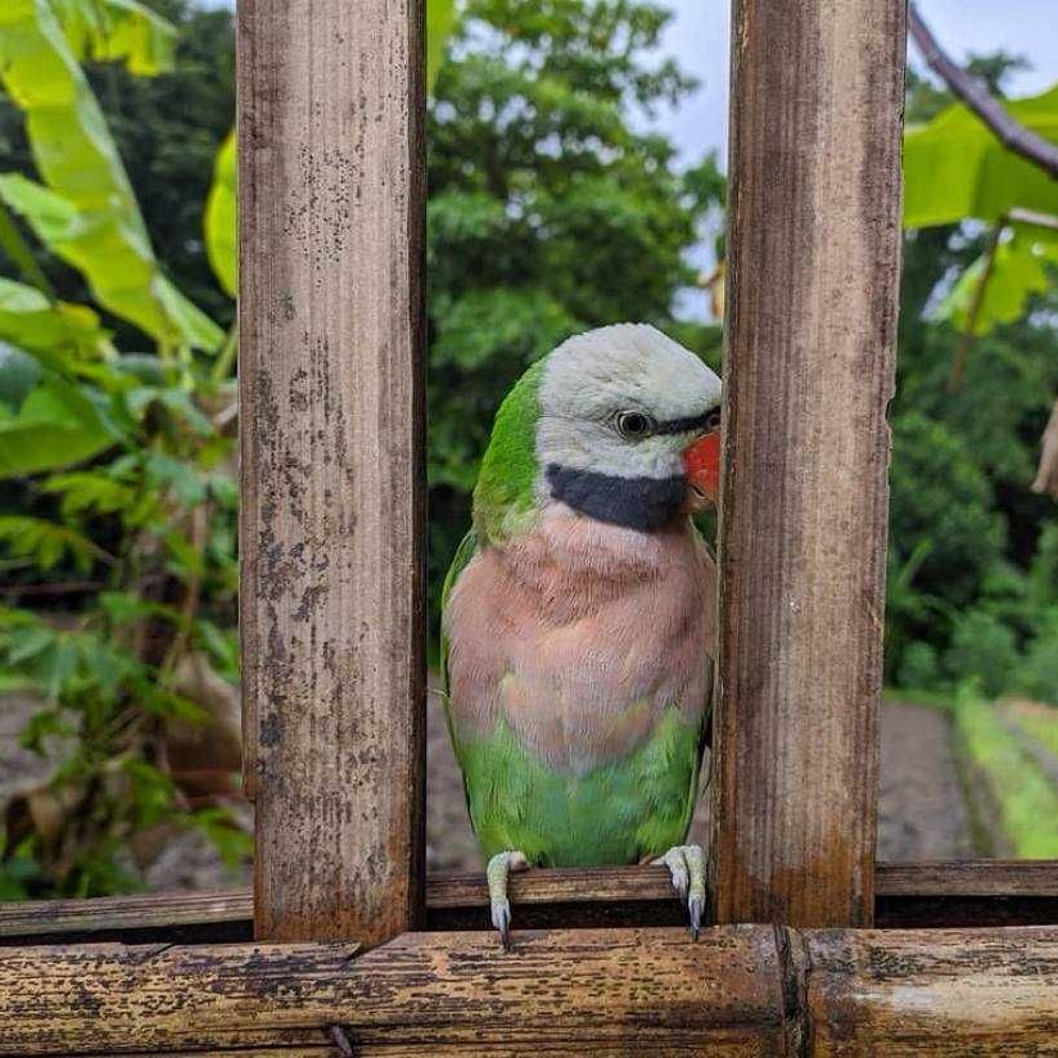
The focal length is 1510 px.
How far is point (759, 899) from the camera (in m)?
0.327
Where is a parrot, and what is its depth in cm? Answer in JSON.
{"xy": [589, 616], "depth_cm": 45.0}
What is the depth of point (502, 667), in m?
0.460
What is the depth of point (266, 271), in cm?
32.1
